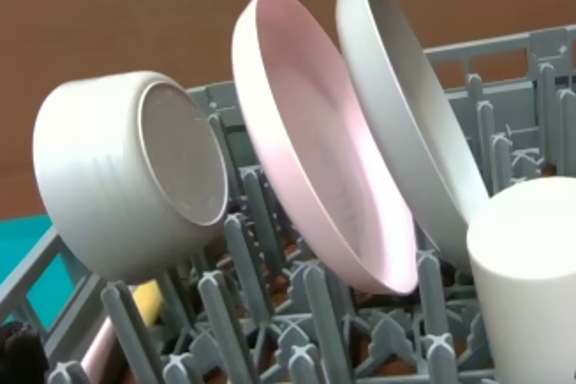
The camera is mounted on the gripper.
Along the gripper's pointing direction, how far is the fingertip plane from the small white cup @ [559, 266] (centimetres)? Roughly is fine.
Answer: About 9 cm.
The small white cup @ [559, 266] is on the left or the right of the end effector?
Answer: Right.
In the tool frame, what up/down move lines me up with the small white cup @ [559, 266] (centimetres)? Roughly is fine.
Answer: 5 cm down.
